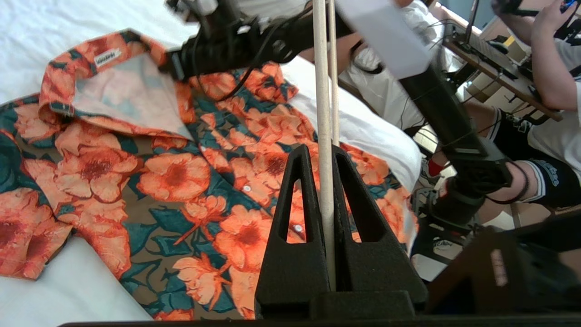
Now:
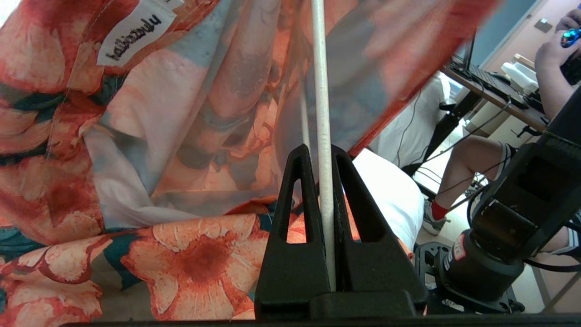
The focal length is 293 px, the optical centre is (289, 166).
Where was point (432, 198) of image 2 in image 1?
[429, 157]
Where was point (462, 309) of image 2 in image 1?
[443, 229]
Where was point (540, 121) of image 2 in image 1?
[526, 90]
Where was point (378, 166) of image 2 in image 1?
[383, 129]
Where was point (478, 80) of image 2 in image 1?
[476, 53]
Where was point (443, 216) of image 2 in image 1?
[438, 172]
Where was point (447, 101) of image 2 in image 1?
[448, 69]
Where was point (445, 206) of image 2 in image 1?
[441, 164]
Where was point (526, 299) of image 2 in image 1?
hidden
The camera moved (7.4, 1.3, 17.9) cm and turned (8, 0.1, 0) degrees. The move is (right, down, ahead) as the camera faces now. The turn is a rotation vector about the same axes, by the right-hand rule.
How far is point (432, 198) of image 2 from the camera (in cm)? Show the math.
Same point in image 1: (429, 157)
Lens distortion: small
Without the rotation = (429, 157) rotated by (-8, -0.1, 0) degrees = (429, 198)
Disparity in x = 429 - 432 = -3 px, too small to triangulate
Depth ≈ 149.7 cm
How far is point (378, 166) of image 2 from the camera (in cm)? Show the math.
Same point in image 1: (383, 129)
Lens distortion: small
Without the rotation = (383, 129) rotated by (-8, -0.1, 0) degrees = (382, 170)
Disparity in x = 382 - 378 = 4 px, too small to triangulate
Depth ≈ 61.7 cm
